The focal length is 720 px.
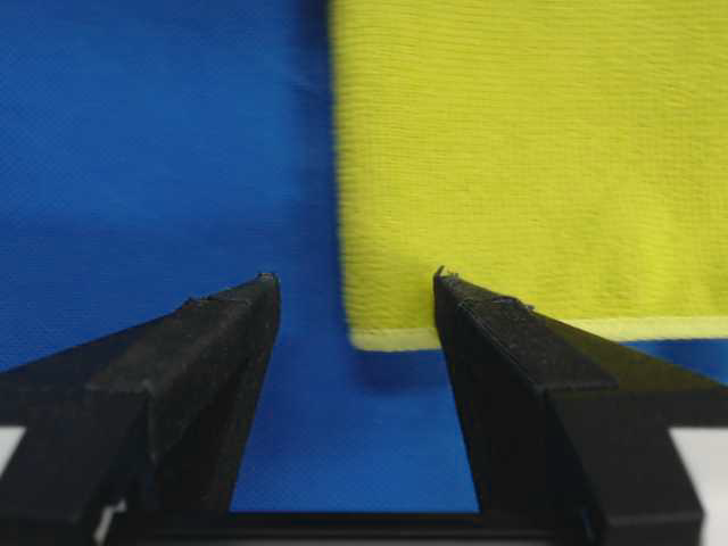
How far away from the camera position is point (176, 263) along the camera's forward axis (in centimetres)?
15.9

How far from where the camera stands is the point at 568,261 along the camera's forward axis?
0.17 m

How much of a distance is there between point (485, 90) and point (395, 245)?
1.59 inches

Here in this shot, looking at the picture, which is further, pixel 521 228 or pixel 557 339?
pixel 521 228

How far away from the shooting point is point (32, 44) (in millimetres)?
160

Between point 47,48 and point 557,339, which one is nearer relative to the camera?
point 557,339

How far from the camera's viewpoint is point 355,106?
0.514ft

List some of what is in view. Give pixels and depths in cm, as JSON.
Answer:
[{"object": "towel", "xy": [523, 159], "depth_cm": 16.2}]

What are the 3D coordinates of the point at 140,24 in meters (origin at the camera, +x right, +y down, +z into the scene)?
(-0.047, -0.054, 0.161)

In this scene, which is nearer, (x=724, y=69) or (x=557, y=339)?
(x=557, y=339)

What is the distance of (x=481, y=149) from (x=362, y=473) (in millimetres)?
75

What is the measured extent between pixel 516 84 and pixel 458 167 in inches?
0.95

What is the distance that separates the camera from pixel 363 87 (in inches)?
6.19

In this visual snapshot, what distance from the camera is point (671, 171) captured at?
16.4 centimetres

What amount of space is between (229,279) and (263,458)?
40mm

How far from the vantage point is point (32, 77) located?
6.31 inches

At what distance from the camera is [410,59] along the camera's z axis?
15.9 centimetres

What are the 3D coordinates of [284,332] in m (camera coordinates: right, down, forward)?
(-0.014, 0.014, 0.159)
